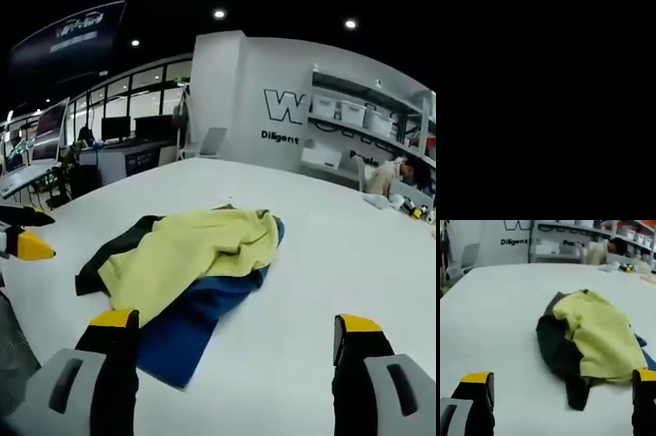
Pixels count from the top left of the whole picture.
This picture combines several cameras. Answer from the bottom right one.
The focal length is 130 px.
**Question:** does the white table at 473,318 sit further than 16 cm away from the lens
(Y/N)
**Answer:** Y

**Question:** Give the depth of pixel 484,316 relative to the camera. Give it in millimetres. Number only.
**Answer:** 355

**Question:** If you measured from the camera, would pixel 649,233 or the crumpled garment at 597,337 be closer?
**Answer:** crumpled garment at 597,337

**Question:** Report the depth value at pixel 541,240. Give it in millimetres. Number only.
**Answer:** 1959

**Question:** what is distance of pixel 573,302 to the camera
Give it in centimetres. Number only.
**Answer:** 39.3

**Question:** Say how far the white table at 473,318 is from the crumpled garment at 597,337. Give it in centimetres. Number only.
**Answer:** 32.5

